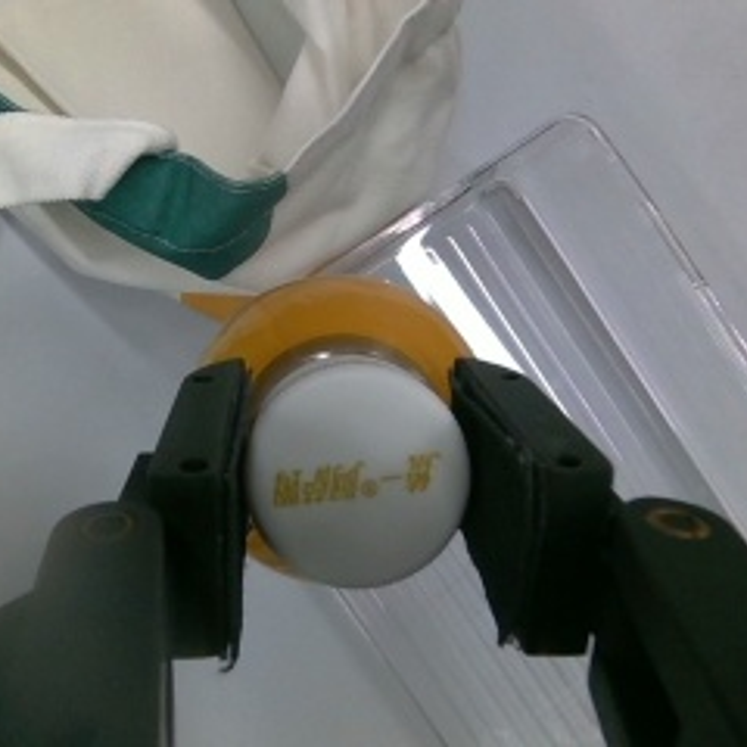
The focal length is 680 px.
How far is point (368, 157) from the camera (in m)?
0.205
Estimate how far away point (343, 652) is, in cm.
30.4
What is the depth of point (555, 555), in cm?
7.5
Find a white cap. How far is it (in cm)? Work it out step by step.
Location: (356, 471)
Edge pixels: (357, 356), (357, 586)
Span in the image = 586 - 356 = 230 px
Real span ≈ 3.0 cm
Distance from the camera = focal length · real span / span in the image = 680 · 3.0 / 230 = 8.9 cm
